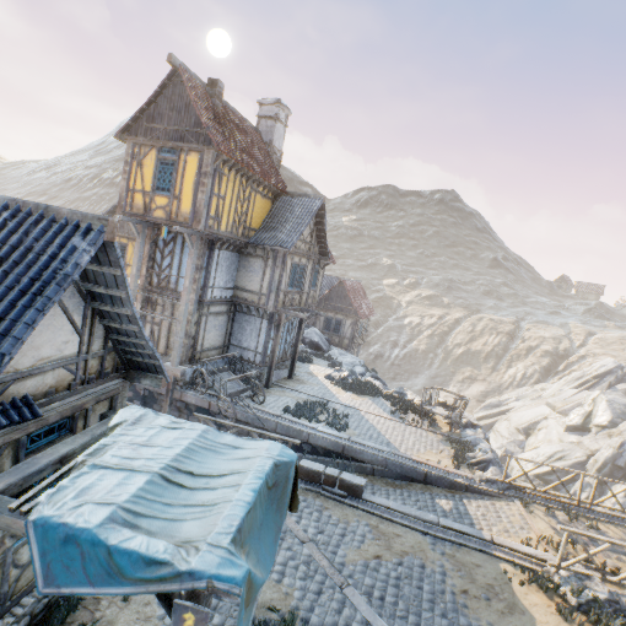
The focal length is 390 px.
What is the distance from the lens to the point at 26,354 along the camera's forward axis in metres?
5.72

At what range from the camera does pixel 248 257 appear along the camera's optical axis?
19.5 meters

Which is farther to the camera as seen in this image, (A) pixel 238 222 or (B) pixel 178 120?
(A) pixel 238 222

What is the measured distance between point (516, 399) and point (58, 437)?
51.7 meters

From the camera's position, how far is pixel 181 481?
5.61 metres

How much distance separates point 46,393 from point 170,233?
12918 mm

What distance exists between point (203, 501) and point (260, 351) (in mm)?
14735

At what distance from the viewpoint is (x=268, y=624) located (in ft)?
23.0

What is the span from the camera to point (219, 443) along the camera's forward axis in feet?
22.6

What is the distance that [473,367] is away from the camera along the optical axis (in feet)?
188

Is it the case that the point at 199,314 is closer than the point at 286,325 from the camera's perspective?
Yes

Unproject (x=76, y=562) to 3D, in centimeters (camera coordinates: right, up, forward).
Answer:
(-253, -269, 427)

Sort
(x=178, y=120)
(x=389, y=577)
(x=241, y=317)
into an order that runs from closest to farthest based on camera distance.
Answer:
(x=389, y=577) < (x=178, y=120) < (x=241, y=317)

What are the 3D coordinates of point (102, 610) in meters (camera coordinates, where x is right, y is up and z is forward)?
(-3.56, -5.05, 6.72)

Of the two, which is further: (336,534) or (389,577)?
(336,534)

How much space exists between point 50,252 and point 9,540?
11.3 ft

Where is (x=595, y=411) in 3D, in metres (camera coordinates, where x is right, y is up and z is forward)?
(26.01, -9.07, 35.23)

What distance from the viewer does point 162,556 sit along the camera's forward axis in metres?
4.16

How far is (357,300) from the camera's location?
36.0m

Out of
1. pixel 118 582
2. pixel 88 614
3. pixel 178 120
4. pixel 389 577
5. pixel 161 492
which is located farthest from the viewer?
pixel 178 120

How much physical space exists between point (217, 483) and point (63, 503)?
192 centimetres

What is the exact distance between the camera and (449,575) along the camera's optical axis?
9.10 m

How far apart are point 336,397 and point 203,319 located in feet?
26.3
